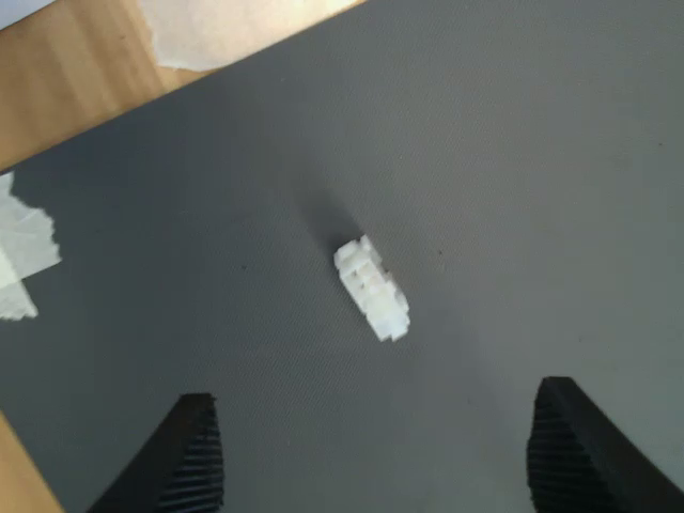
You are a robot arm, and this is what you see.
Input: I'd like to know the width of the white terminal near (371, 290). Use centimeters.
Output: 1.4 cm
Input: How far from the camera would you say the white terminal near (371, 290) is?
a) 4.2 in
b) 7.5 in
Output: b)
